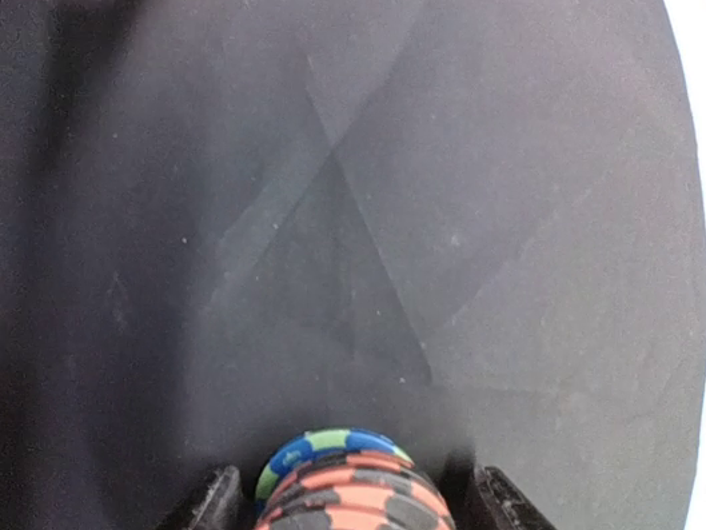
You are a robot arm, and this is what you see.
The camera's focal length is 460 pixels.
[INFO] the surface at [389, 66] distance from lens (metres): 0.103
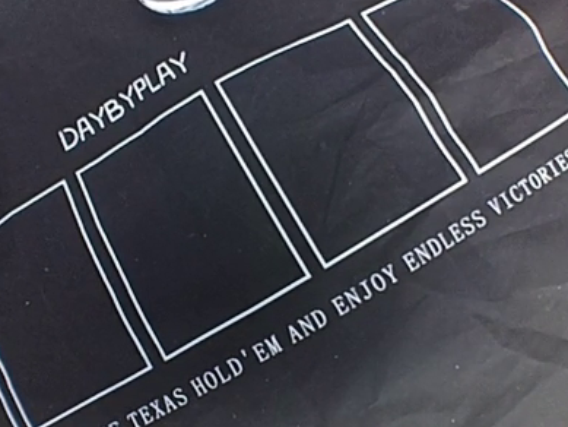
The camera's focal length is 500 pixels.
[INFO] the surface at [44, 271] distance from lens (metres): 0.207
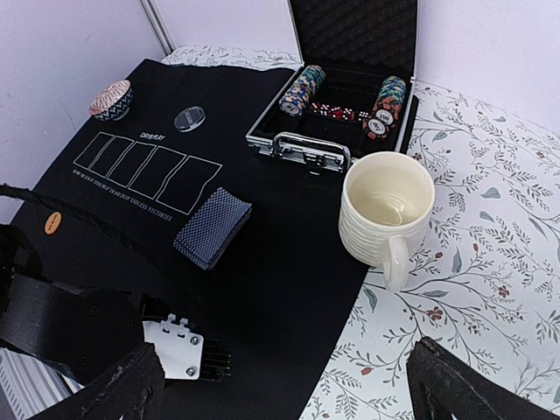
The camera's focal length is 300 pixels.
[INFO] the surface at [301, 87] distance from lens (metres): 0.435
